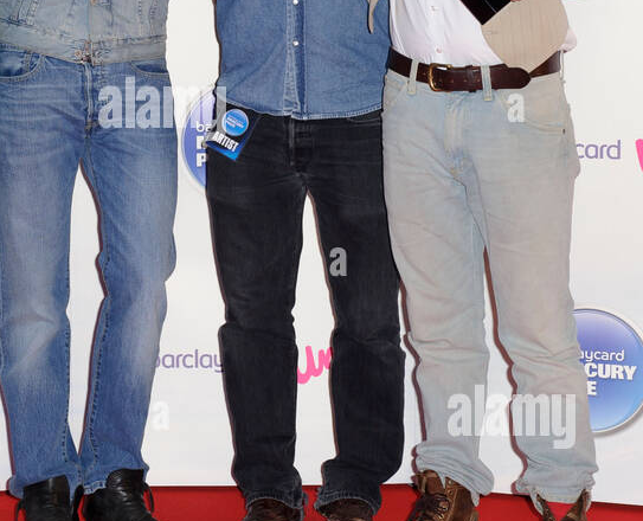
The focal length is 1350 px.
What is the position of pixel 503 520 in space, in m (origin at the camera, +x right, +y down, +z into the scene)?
(0.53, 0.76, 4.14)

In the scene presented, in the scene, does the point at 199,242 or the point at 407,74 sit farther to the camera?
the point at 199,242

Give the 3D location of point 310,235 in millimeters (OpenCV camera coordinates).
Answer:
(-36, -82, 4347)

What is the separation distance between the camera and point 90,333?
4.28 meters

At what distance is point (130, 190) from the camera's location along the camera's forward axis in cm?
361

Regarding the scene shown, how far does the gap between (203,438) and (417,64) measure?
1559mm

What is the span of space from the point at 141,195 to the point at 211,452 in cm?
111

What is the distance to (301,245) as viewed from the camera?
3.84 meters

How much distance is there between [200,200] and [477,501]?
1.27 meters

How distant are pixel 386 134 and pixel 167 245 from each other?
68 centimetres

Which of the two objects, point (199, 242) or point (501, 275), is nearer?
point (501, 275)

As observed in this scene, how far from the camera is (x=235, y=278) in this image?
3761 millimetres

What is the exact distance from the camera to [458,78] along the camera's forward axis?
3381 mm

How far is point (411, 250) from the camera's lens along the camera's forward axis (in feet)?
11.7

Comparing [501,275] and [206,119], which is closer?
[501,275]

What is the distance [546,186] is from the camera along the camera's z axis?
11.3ft

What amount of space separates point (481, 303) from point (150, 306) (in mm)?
881

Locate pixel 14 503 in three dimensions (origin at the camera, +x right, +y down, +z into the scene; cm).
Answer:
(-95, 76, 420)

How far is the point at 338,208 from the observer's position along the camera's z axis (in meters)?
3.69

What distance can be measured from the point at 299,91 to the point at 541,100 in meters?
0.64

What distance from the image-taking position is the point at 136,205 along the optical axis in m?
3.62
